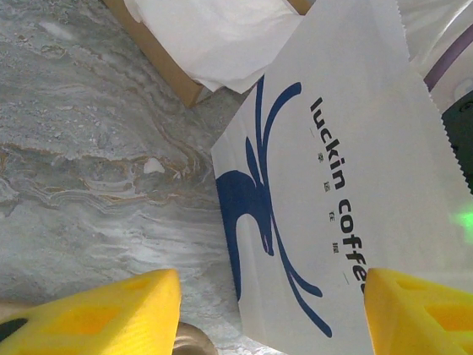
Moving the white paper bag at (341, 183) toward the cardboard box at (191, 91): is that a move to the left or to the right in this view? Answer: left
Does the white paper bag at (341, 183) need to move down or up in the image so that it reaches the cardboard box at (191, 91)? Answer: up
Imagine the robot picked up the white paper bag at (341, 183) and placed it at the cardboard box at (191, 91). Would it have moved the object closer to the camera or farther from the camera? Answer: farther
